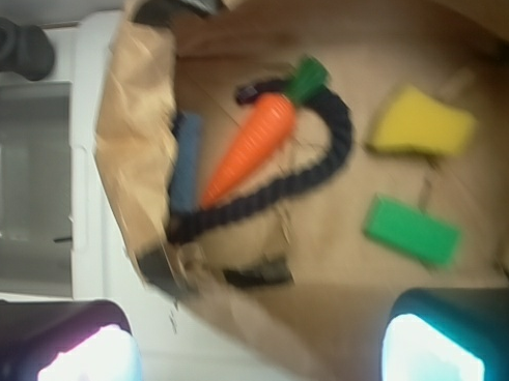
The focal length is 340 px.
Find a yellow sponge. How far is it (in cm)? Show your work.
Pixel: (421, 124)
Opposite edges: (380, 112), (462, 150)
Apparent span = sqrt((462 - 380)**2 + (150 - 112)**2) = 90 px
Physical span ~ 5.8 cm
Distance = focal length * physical span / apparent span = 340 * 5.8 / 90 = 21.9 cm
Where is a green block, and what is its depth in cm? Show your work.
Pixel: (411, 230)
Opposite edges: (402, 253), (422, 211)
Apparent span = sqrt((422 - 402)**2 + (253 - 211)**2) = 47 px
Physical span ~ 3.2 cm
Distance = focal length * physical span / apparent span = 340 * 3.2 / 47 = 23.1 cm
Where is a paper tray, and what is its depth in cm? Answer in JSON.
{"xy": [128, 125], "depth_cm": 15.4}
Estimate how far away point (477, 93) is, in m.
0.235
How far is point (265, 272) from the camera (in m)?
0.247
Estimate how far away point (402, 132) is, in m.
0.219
